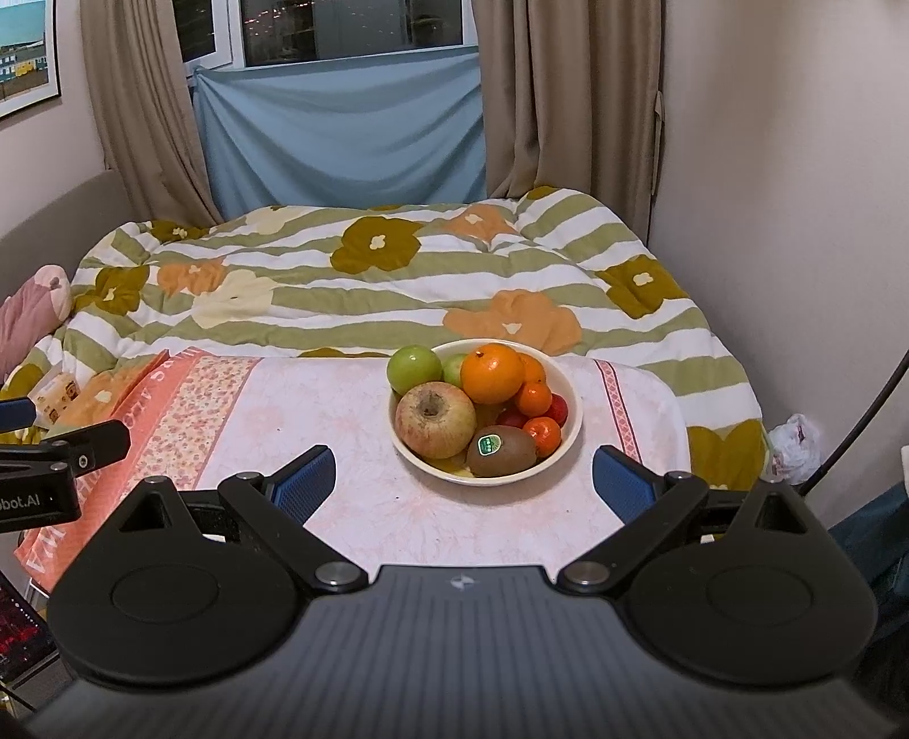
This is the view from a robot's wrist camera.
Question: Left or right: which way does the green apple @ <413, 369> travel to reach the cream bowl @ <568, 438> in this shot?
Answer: right

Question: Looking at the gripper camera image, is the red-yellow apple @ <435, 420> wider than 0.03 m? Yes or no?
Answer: yes

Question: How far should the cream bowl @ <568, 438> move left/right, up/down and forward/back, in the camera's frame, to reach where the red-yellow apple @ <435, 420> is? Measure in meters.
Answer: 0.122 m left, then 0.021 m up, then 0.013 m back

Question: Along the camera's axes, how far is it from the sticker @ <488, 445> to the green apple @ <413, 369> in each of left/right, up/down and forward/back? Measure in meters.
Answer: 0.071 m left, then 0.065 m up, then 0.053 m forward

